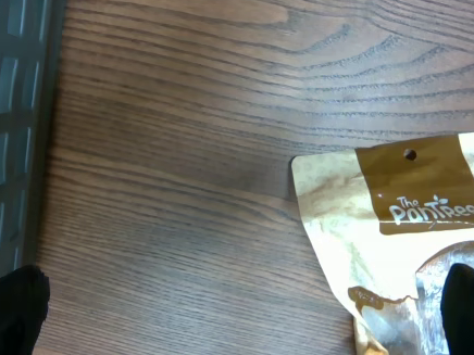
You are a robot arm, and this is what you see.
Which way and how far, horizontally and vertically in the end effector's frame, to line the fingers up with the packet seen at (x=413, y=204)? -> right 10.7 centimeters and down 4.6 centimeters
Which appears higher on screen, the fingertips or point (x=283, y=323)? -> the fingertips
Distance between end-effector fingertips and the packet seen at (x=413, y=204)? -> around 16.0 centimeters
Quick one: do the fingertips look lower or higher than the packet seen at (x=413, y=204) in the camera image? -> lower
